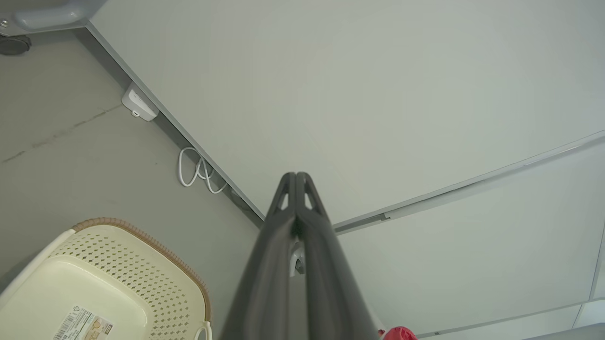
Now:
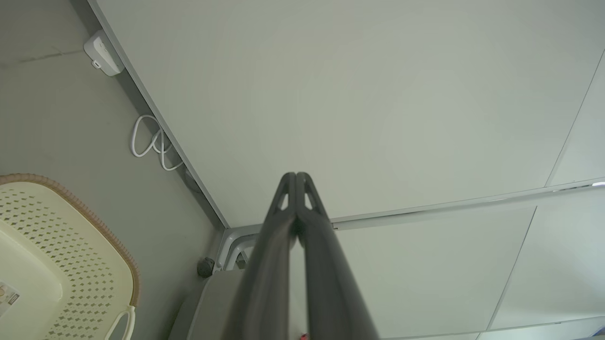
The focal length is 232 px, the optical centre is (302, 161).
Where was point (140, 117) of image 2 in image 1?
[181, 150]
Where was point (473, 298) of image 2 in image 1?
[562, 266]
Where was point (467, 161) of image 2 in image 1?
[518, 115]
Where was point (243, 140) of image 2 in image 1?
[275, 150]
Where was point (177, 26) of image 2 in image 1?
[193, 60]
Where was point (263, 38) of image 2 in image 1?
[270, 48]
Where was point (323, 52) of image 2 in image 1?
[331, 43]
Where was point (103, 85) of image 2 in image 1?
[144, 130]
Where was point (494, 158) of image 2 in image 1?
[548, 104]
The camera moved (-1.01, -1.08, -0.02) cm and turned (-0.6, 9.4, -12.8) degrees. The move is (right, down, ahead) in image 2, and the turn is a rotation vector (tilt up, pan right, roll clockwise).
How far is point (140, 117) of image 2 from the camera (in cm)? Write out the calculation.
Match in image 1: (181, 150)
Lens distortion: small
Corrected for the turn = (181, 150) rotated by (0.6, -9.4, 12.8) degrees = (134, 112)
Disparity in x = 134 - 140 = -6 px, too small to triangulate
Depth ≈ 68.0 cm
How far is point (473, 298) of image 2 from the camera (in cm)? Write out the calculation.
Match in image 1: (562, 266)
Lens distortion: too large to triangulate
Depth ≈ 114.7 cm
